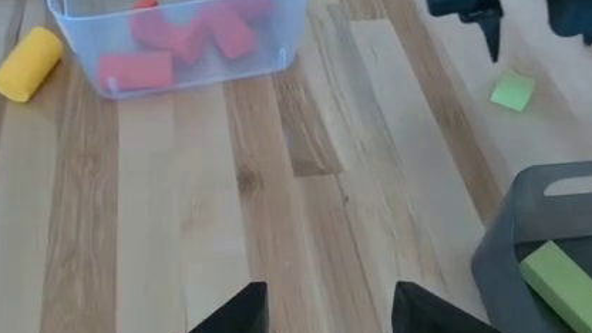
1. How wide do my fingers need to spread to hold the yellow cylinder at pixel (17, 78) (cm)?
3.3 cm
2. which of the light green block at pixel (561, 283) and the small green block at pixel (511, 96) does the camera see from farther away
the small green block
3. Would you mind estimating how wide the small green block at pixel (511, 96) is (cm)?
2.9 cm
